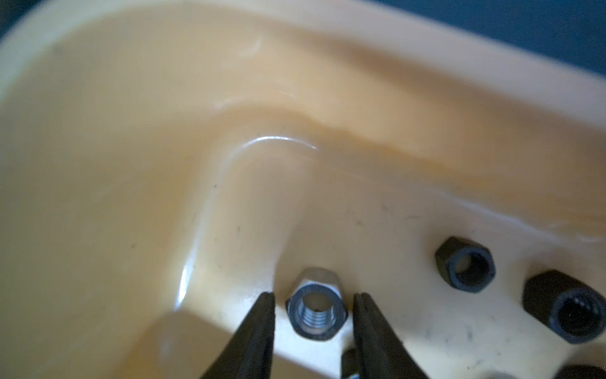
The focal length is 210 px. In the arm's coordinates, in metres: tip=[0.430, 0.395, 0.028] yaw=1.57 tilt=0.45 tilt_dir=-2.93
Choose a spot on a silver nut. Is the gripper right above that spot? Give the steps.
Silver nut: pixel (317, 311)
Spot straight below the gripper: (308, 305)
Gap right in the picture ≈ 0.004 m
Gap up in the picture ≈ -0.004 m
Picture right, in the arm's axes = (cos(yaw), sin(yaw)) = (cos(1.57), sin(1.57)) = (0.001, 1.000)
Picture up, in the arm's axes = (-sin(yaw), cos(yaw)) = (-1.000, 0.001)
Move = gap right × picture right + gap up × picture up = 0.004 × (0.001, 1.000) + (-0.004) × (-1.000, 0.001) = (0.004, 0.004) m
New position = tip + move = (0.430, 0.395) + (0.004, 0.004) = (0.434, 0.399) m
Length of the move = √(0.004² + 0.004²) = 0.006 m
Lined up (within 0.02 m)? 0.006 < 0.02, so yes
